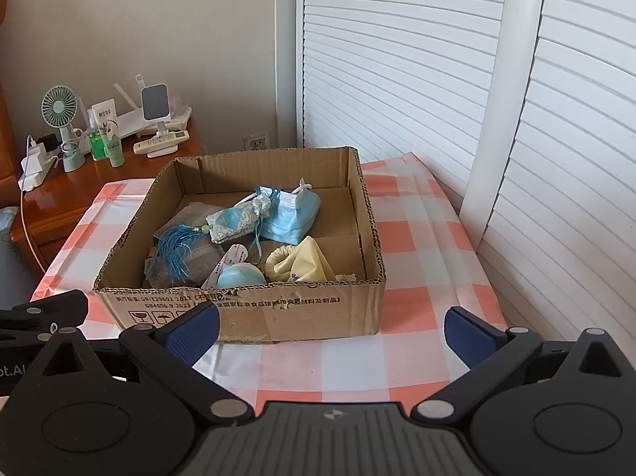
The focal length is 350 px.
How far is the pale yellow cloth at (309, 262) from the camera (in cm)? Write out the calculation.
Actual size ≈ 3.4 cm
Edges: (309, 236), (309, 281)
Size in the image = 281 - 236 = 45 px
Depth = focal length · actual size / size in the image = 350 · 3.4 / 45 = 26.4 cm
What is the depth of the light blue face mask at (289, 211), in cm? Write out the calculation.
Actual size ≈ 5.5 cm
Edges: (288, 192), (292, 244)
Size in the image = √((292 - 288)² + (244 - 192)²) = 52 px
Depth = focal length · actual size / size in the image = 350 · 5.5 / 52 = 37.0 cm
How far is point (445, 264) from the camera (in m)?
0.387
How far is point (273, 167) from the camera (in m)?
0.464
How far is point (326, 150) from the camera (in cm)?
45.9
